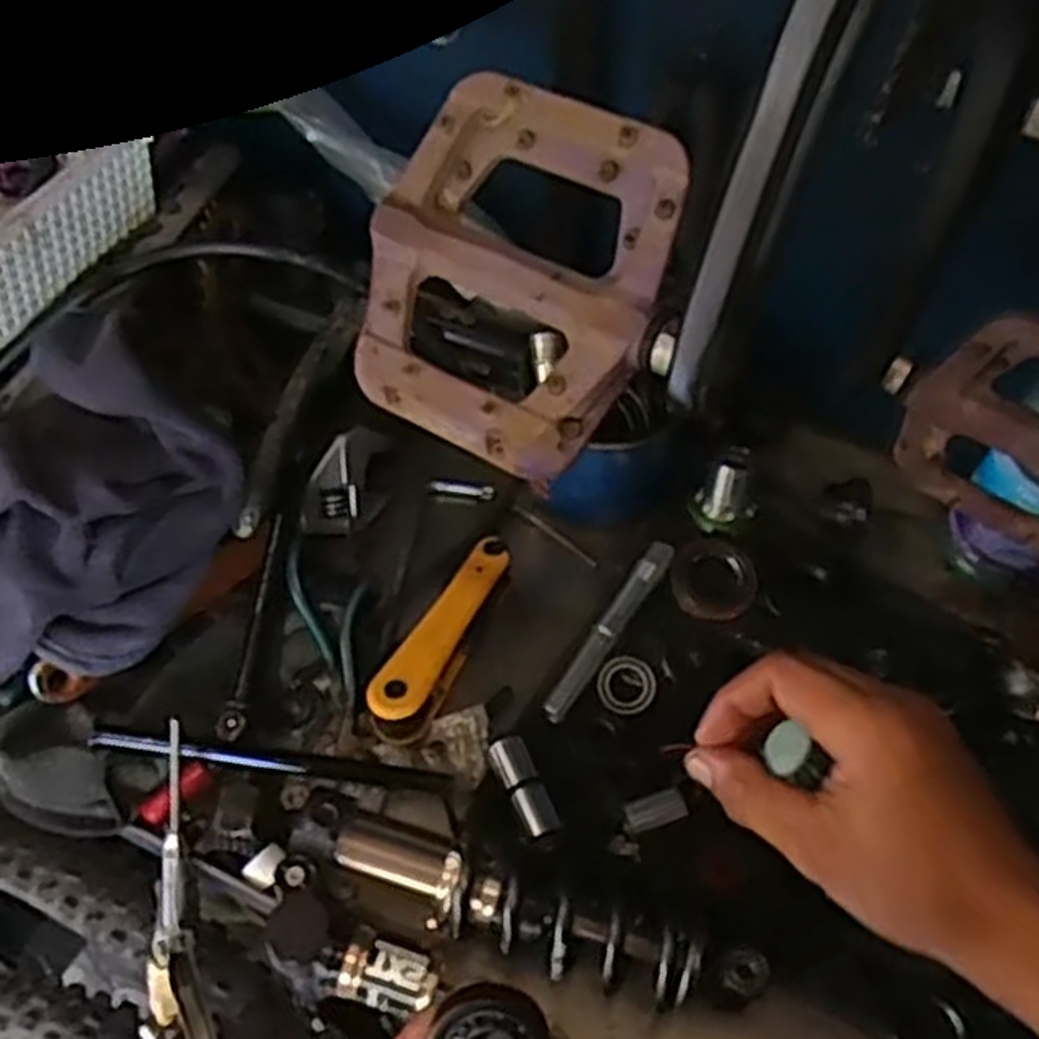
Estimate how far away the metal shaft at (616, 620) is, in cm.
61.6
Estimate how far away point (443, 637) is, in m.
0.580
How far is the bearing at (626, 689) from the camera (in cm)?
60.0
